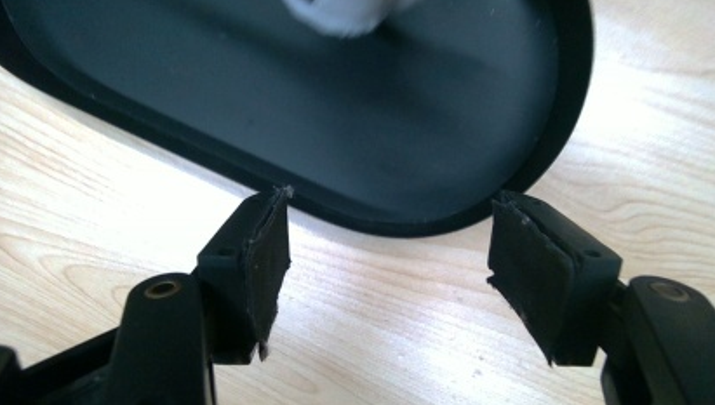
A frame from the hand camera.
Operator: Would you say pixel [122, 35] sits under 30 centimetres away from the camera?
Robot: yes
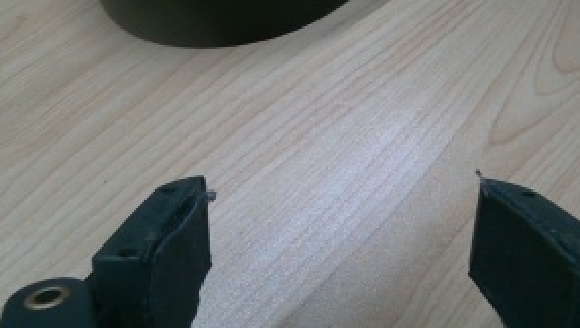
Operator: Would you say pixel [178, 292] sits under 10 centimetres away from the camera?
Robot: yes
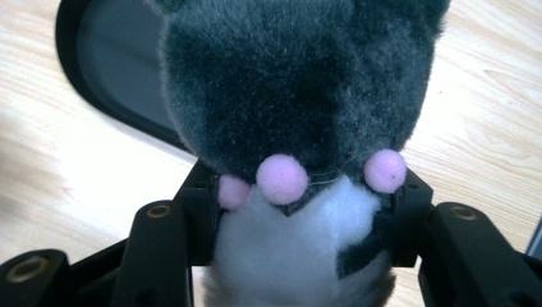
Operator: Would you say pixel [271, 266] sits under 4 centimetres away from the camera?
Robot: no
